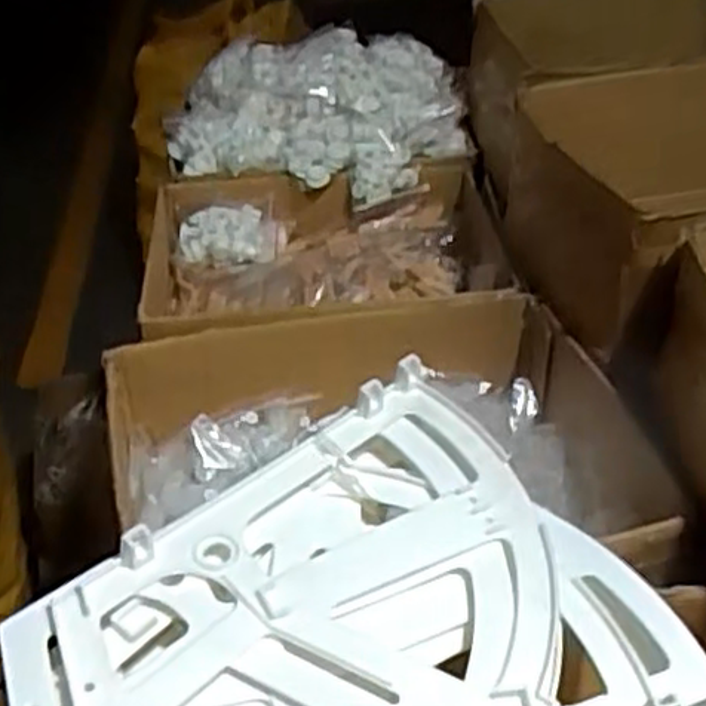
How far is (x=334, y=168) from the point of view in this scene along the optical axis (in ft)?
3.160

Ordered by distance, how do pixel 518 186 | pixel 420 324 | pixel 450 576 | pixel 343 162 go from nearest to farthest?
pixel 450 576, pixel 420 324, pixel 518 186, pixel 343 162

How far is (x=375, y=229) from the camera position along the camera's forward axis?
3.079ft

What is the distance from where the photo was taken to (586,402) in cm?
71.6

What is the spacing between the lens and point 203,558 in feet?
1.536

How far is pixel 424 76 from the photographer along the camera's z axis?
1.007 meters

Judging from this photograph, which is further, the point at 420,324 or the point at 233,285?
the point at 233,285

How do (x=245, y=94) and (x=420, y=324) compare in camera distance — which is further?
(x=245, y=94)

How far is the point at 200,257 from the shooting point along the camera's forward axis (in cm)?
94.5

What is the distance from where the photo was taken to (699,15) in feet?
3.171

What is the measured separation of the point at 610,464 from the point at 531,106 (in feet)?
0.960

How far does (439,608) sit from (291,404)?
0.303m

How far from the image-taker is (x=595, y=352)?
0.702 metres

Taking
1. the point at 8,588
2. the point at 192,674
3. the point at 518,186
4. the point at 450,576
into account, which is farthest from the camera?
the point at 8,588

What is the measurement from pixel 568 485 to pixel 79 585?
0.390 m

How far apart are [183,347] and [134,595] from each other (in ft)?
1.014

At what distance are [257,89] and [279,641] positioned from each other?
2.351ft

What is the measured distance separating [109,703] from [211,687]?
4.5 centimetres

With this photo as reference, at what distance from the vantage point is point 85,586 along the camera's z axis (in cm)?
45.9

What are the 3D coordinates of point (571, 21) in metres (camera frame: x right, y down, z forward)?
(0.217, -0.328, 0.989)

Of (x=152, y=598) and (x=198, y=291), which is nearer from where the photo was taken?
(x=152, y=598)

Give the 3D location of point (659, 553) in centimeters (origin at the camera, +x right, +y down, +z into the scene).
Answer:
(18.2, 12.0, 58.0)

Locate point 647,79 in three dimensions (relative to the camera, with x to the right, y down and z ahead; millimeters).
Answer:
(238, -220, 804)
